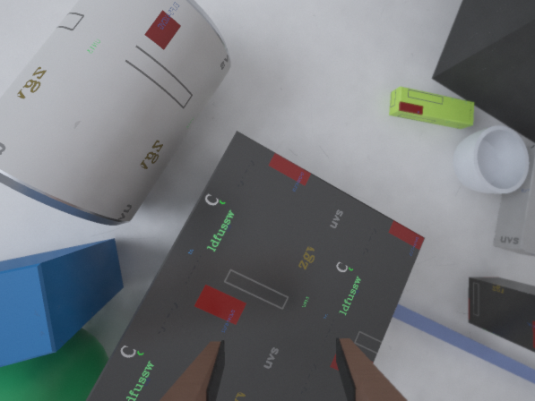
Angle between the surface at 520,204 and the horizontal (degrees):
90 deg
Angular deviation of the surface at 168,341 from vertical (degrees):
90 deg
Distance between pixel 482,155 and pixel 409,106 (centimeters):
8.3 cm
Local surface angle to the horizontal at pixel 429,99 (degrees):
0 deg
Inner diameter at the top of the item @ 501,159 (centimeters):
4.5 cm
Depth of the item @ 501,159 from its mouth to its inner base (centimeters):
2.0 cm
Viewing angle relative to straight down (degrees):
11 deg
